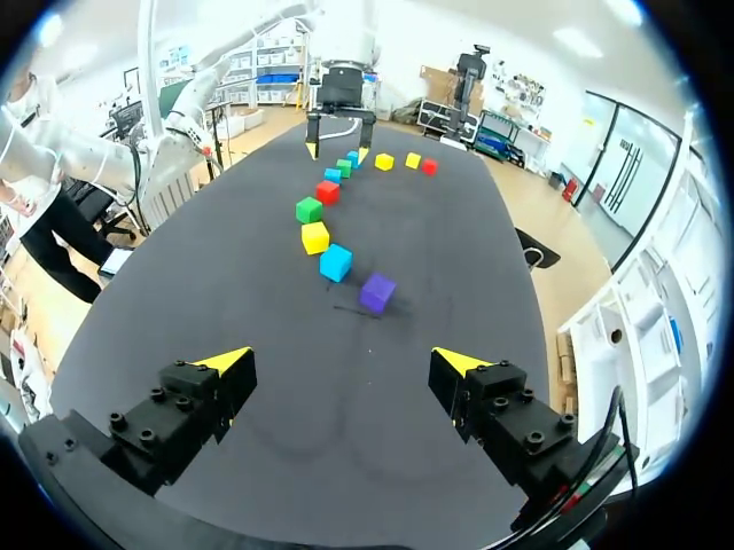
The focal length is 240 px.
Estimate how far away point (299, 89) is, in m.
3.075
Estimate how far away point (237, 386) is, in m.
0.086
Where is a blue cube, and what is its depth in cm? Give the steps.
Position in the image: (335, 264)
Opposite edges: (328, 277), (343, 247)
Size in the image = √((343 − 328)² + (277 − 247)²) = 34 px
Actual size ≈ 4.2 cm
Depth = focal length × actual size / size in the image = 240 × 4.2 / 34 = 29.6 cm
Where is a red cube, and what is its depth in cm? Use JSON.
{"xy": [327, 189], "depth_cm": 40.2}
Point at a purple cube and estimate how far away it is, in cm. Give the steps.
Position in the image: (379, 289)
Opposite edges: (368, 307), (384, 277)
Size in the image = √((384 − 368)² + (307 − 277)²) = 34 px
Actual size ≈ 4.0 cm
Depth = focal length × actual size / size in the image = 240 × 4.0 / 34 = 28.2 cm
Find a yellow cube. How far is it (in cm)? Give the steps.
Position in the image: (314, 235)
Opposite edges: (312, 224), (318, 252)
Size in the image = √((318 − 312)² + (252 − 224)²) = 29 px
Actual size ≈ 3.9 cm
Depth = focal length × actual size / size in the image = 240 × 3.9 / 29 = 32.3 cm
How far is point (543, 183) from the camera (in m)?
2.784
